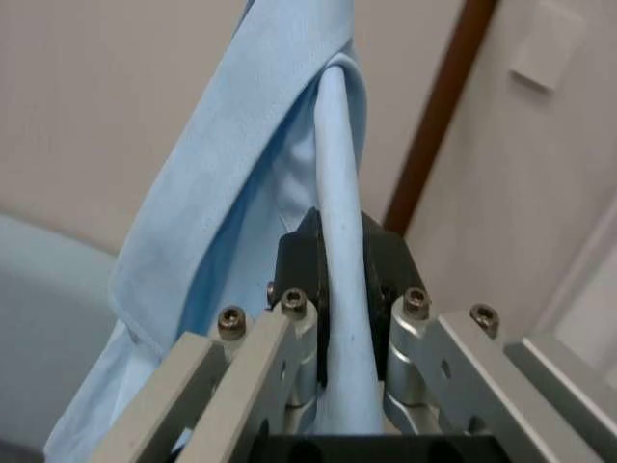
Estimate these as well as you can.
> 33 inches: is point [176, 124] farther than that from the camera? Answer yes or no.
No
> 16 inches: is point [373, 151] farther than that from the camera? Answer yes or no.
Yes
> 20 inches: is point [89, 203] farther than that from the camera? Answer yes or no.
Yes
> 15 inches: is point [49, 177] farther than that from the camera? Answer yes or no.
Yes
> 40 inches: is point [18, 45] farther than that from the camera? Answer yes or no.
No
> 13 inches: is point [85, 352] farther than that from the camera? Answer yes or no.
Yes
